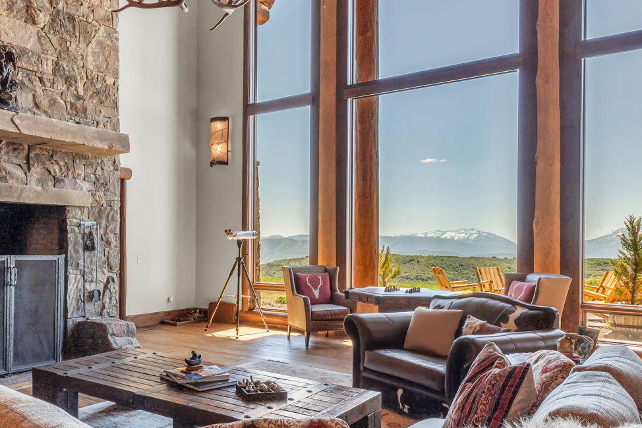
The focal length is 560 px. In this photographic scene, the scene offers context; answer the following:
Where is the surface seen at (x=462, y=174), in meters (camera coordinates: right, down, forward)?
(1.56, -0.45, 7.19)

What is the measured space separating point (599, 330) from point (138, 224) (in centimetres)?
527

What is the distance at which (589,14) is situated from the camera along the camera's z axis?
638 cm

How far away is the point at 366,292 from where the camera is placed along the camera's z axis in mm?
5700

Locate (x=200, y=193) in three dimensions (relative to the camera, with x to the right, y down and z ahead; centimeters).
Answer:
(-186, -30, 821)

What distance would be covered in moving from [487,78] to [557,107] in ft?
3.06

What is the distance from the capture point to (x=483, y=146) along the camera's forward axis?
706cm

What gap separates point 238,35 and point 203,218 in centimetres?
265

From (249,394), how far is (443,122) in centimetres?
539

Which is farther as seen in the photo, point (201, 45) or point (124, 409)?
point (201, 45)

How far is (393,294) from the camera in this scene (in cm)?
547

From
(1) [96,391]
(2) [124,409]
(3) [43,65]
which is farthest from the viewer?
(3) [43,65]

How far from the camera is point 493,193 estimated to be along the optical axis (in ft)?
22.8

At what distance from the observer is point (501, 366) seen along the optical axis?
2.06m

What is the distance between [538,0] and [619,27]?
778mm

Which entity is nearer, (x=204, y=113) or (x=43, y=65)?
(x=43, y=65)

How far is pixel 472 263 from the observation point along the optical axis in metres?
7.29

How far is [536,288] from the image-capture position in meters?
5.54

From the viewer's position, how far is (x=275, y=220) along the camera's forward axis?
7944 millimetres

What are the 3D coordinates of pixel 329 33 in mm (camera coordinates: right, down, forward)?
(15, -2264, 7350)

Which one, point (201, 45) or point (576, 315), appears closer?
point (576, 315)

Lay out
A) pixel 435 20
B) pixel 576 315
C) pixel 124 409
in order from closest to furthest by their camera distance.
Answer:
pixel 124 409 → pixel 576 315 → pixel 435 20

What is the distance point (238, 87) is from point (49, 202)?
4.10 meters
